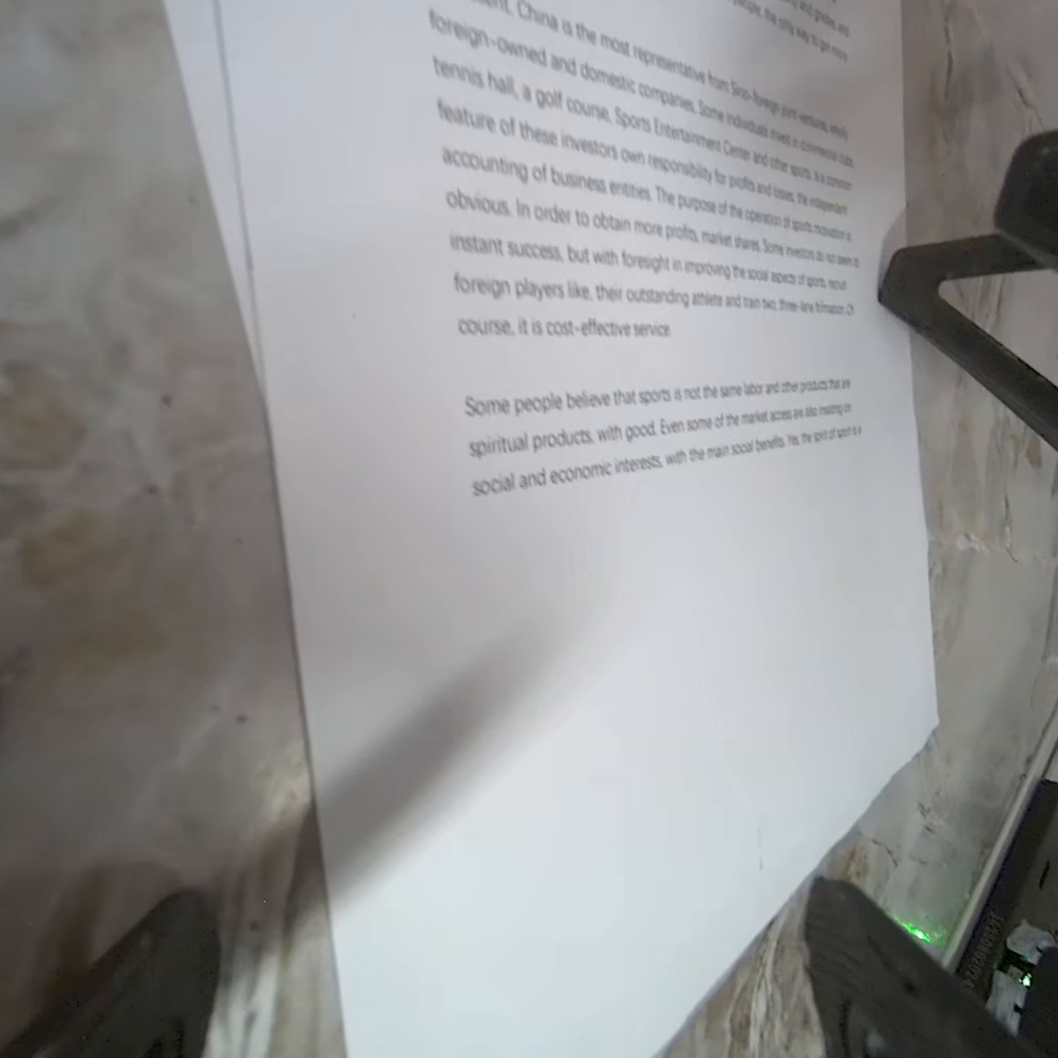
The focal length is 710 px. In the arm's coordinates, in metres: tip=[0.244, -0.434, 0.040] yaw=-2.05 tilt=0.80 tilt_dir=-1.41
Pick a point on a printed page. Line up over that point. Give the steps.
Printed page: pixel (566, 75)
Spot straight below the gripper: (392, 862)
Offset right in the picture ≈ 0.037 m
Offset up in the picture ≈ 0.128 m
Picture right, in the arm's axes = (cos(yaw), sin(yaw)) = (cos(-2.05), sin(-2.05)) = (-0.461, -0.887)
Picture up, in the arm's axes = (-sin(yaw), cos(yaw)) = (0.887, -0.461)
Move = offset right × picture right + offset up × picture up = 0.037 × (-0.461, -0.887) + 0.128 × (0.887, -0.461) = (0.096, -0.092) m
New position = tip + move = (0.244, -0.434) + (0.096, -0.092) = (0.340, -0.526) m
Distance to move = √(0.096² + (-0.092)²) = 0.133 m
Lined up already (within 0.02 m)? 0.133 ≥ 0.02, so no
